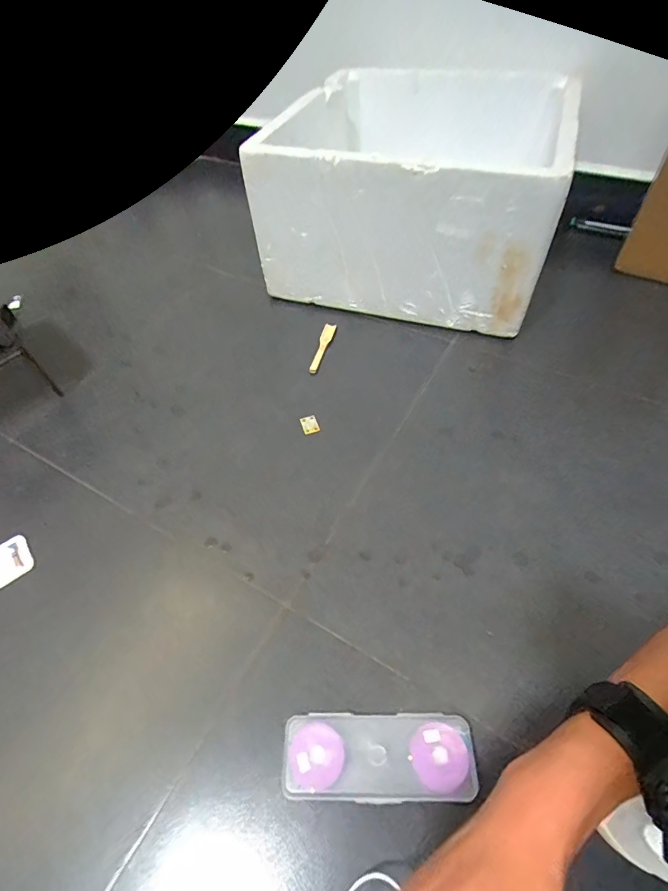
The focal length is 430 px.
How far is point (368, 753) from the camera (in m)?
0.44
